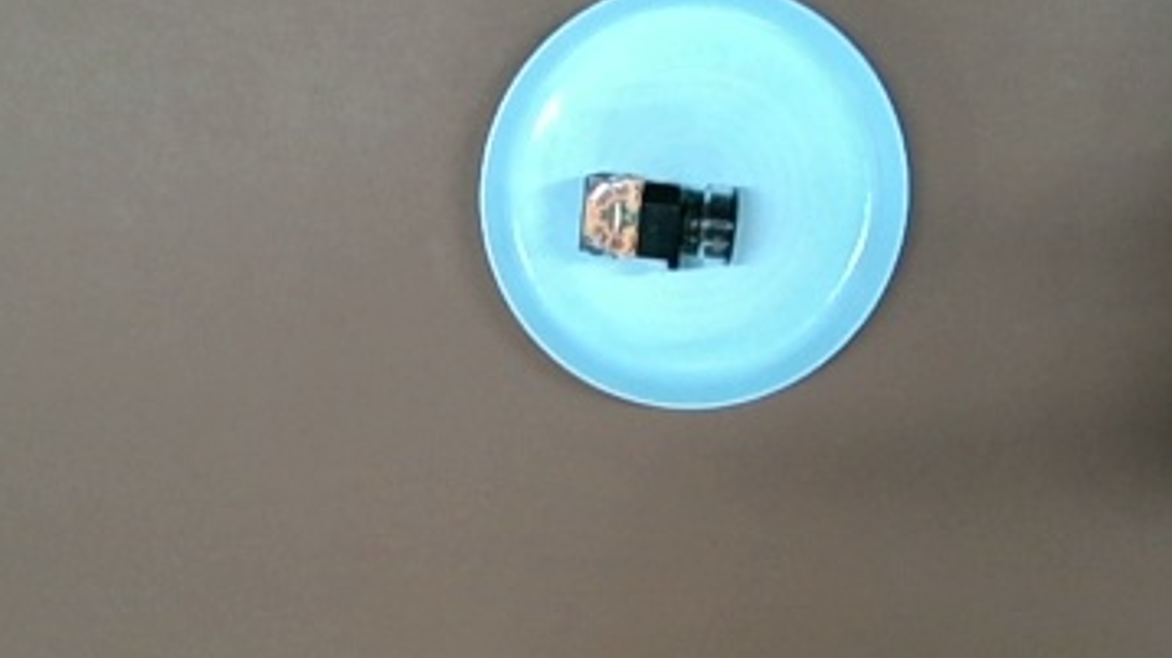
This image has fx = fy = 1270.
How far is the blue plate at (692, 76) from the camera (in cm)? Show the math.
True size ~ 18.5 cm
Edges: (542, 346), (845, 42)
Size in pixels = sqrt((845 - 542)**2 + (346 - 42)**2) = 429 px
Distance = focal length * true size / size in pixels = 1270 * 18.5 / 429 = 54.8 cm
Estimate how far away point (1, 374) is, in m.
0.61
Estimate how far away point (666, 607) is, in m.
0.61
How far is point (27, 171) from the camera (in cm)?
58.8
